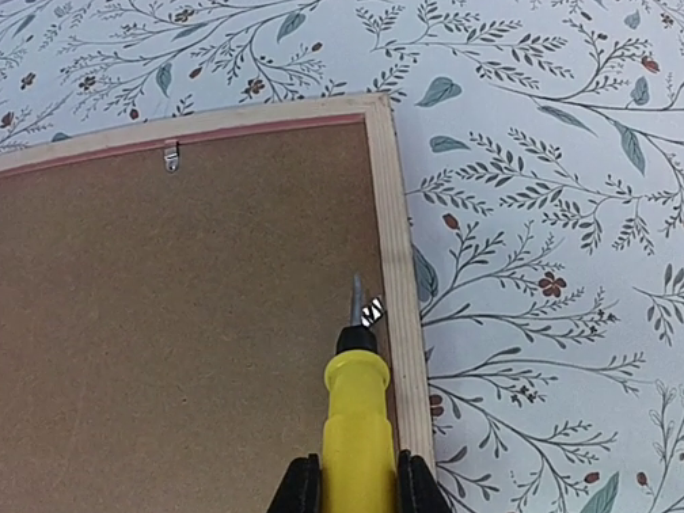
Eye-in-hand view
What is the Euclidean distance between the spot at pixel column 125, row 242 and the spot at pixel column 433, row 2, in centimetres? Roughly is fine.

26 cm

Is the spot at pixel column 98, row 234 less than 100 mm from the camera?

no

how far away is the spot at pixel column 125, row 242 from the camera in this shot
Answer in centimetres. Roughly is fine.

23 cm

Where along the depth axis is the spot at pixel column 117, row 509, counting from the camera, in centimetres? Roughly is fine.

19 cm

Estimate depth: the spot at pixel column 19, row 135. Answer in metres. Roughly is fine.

0.29 m

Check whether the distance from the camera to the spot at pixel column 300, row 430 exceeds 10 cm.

yes

